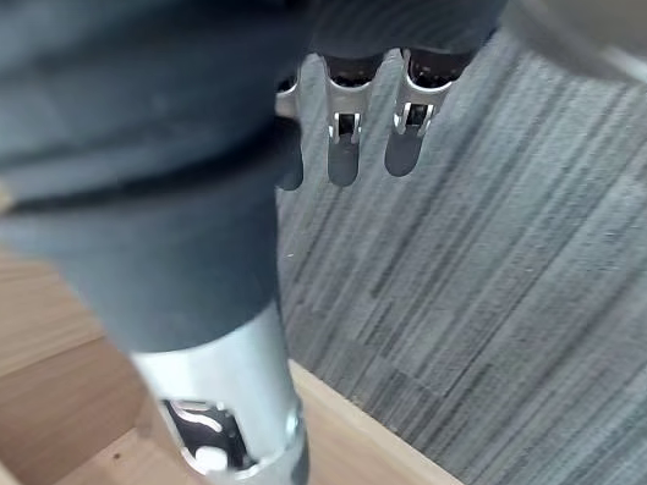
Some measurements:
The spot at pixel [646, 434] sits 52.9 centimeters from the camera.
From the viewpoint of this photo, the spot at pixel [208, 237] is 3.7 centimeters away.
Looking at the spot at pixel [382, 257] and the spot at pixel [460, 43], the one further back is the spot at pixel [382, 257].
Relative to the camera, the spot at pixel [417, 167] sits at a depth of 58.5 centimeters.
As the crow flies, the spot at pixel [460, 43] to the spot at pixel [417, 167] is 53.7 centimeters.
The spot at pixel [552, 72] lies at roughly 51.1 centimeters from the camera.
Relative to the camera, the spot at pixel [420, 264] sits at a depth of 60.6 centimeters.
